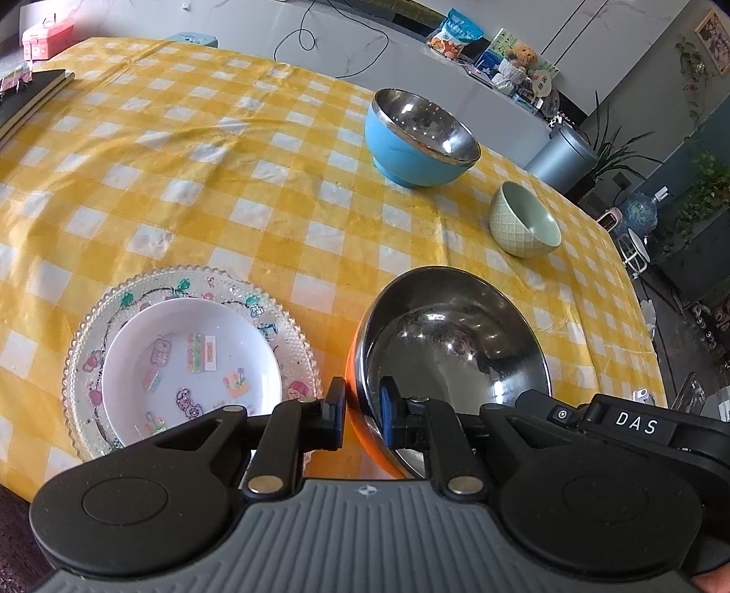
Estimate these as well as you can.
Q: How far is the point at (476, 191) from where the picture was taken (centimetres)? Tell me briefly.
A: Depth: 40.6 cm.
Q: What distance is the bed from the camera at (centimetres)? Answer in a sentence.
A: I can't spot any bed.
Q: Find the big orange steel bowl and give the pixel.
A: (449, 351)
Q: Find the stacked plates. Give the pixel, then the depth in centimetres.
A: (191, 361), 16.4 cm
